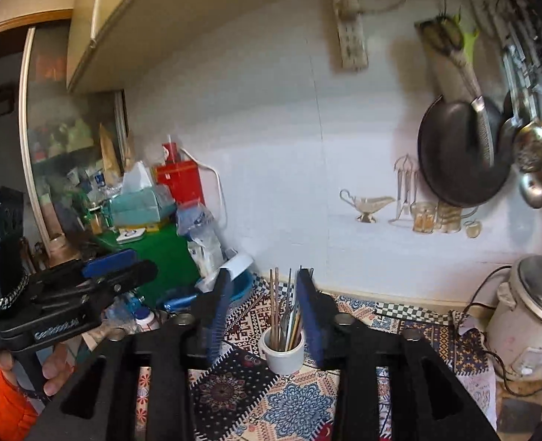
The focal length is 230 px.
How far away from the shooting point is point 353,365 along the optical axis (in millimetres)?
62

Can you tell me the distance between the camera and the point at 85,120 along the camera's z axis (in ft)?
2.304

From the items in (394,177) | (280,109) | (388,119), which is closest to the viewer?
(388,119)

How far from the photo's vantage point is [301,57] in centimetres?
43.5

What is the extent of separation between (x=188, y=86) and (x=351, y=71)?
1.664 ft

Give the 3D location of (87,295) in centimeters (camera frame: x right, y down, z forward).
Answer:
(-11.6, 4.9, 10.6)

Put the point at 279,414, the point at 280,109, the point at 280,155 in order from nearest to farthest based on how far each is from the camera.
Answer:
the point at 279,414
the point at 280,109
the point at 280,155

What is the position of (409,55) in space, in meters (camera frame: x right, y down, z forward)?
(0.293, -0.339, 0.319)

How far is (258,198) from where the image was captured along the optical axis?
2.142 ft

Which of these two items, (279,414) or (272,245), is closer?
(279,414)

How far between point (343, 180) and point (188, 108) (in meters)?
0.537

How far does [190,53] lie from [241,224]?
0.602 m

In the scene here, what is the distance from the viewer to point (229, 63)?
525 mm

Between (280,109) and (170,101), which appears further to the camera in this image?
(170,101)

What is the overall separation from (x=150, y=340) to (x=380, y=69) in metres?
0.545

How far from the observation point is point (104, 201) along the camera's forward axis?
70.0 centimetres

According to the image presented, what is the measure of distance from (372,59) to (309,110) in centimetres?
19.7

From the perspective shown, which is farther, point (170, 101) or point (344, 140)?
point (170, 101)

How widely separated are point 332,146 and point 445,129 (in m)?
0.261

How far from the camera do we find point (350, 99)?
429mm

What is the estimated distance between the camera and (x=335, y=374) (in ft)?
1.313

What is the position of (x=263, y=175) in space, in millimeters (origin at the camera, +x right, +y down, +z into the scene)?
(-20, -122, 615)

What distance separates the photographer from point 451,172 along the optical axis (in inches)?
12.58
